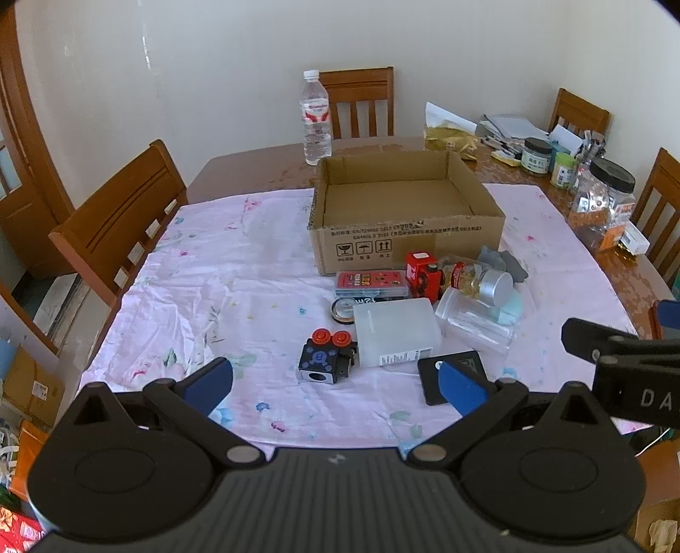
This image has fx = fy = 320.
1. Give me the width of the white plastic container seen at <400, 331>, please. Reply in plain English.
A gripper closing on the white plastic container seen at <400, 331> needs an opening of about 8.2cm.
